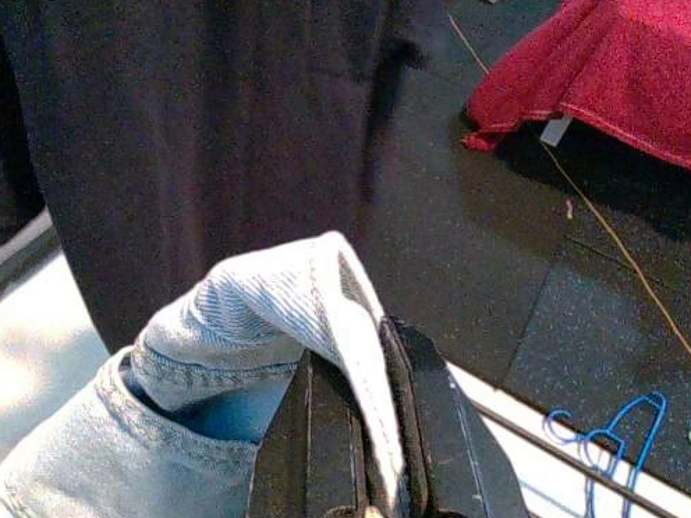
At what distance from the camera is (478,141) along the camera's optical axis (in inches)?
52.84

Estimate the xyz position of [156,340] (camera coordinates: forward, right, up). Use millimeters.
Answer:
(103, -36, -15)

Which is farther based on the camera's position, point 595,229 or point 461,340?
point 595,229

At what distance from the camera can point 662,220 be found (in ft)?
4.174

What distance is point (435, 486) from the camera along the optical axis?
2.65 inches

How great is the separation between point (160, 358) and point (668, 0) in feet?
4.060

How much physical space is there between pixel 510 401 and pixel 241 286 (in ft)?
2.941

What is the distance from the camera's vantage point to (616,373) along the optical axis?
38.43 inches

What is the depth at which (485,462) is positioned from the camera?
0.238 feet

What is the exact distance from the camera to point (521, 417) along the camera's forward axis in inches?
35.17

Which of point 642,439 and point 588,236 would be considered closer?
point 642,439

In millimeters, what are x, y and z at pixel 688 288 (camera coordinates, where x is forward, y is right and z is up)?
(1145, 681, -60)

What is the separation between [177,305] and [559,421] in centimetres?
91.5

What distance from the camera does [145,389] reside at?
0.357ft

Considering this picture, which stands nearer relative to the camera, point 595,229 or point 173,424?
point 173,424

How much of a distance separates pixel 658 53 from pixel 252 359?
3.900 feet

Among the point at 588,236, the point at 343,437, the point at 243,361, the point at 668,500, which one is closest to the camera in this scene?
the point at 343,437

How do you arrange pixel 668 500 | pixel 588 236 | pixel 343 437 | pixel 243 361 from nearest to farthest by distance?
pixel 343 437
pixel 243 361
pixel 668 500
pixel 588 236

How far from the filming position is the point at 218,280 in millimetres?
89

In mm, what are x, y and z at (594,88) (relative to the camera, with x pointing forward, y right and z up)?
(1102, 478, 328)

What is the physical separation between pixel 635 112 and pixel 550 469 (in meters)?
0.690

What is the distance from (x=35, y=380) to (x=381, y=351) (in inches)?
33.74

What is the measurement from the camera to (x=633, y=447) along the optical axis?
2.935 ft
